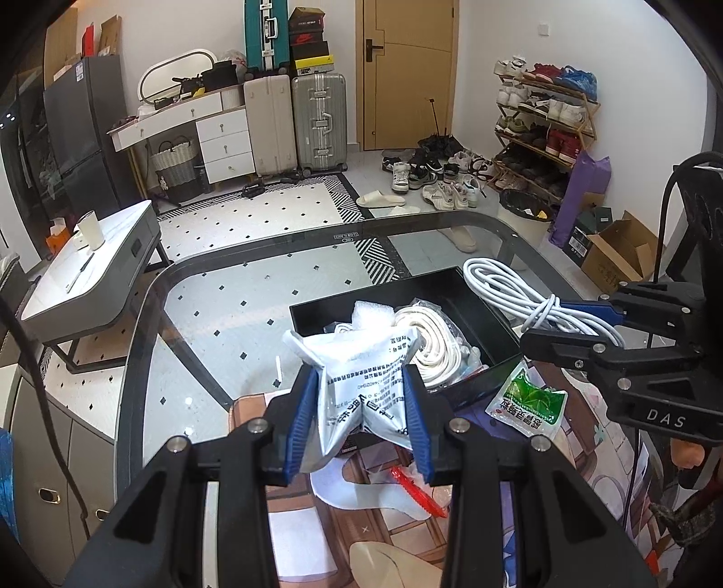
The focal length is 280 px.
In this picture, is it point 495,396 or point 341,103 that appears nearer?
point 495,396

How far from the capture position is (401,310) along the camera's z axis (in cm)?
27.1

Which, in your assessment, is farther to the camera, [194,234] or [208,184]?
[208,184]

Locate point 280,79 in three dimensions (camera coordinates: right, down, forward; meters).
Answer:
(-0.481, -1.337, 1.238)

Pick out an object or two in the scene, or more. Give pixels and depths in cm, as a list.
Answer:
- silver pouch [357, 376]: 12.3 cm

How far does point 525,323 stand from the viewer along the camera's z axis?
5.34 inches

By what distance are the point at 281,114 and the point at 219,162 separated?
52.0 centimetres

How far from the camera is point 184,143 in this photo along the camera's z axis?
1.338 meters

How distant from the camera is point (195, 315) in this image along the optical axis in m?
0.890

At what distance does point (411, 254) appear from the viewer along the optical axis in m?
1.118

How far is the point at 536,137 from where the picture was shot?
1186mm

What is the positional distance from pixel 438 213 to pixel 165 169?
1.912 metres

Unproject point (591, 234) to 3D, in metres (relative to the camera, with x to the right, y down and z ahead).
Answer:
(1.129, -0.324, 0.974)

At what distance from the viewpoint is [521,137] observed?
1266 millimetres

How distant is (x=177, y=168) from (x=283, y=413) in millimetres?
2064

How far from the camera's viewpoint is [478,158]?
1.799m

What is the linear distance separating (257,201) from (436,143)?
1.530m
